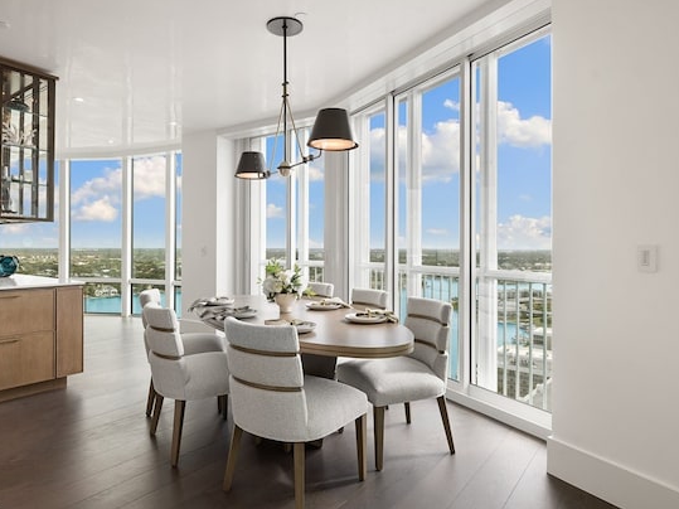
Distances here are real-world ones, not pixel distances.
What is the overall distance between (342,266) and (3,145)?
3.32 meters

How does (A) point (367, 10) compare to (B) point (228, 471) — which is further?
(A) point (367, 10)

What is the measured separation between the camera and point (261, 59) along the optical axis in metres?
4.00

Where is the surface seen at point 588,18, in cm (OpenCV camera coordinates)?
(124, -118, 245)

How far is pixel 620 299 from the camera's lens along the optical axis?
231 centimetres

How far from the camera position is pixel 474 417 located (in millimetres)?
3442

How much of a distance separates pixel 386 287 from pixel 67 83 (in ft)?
12.1

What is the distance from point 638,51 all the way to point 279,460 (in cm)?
271

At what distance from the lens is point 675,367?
208 centimetres

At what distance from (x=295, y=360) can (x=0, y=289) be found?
2.78 metres

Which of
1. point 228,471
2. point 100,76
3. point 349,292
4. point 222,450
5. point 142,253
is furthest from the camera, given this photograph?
point 142,253

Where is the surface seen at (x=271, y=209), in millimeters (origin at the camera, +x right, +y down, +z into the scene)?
(-945, -618, 6538)

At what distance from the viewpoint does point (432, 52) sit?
3.64 metres

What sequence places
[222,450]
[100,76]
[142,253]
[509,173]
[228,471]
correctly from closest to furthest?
[228,471], [222,450], [509,173], [100,76], [142,253]

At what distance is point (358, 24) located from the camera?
11.0ft

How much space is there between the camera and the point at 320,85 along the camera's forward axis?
15.2ft

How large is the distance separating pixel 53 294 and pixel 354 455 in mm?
2807

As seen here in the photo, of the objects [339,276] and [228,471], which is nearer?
[228,471]

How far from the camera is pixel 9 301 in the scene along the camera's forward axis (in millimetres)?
3548

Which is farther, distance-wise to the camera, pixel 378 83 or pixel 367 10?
pixel 378 83

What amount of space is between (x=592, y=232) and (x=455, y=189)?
5.29 ft

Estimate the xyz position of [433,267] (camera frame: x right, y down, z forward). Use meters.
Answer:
(0.82, 0.12, 4.19)

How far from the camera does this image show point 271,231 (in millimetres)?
6530
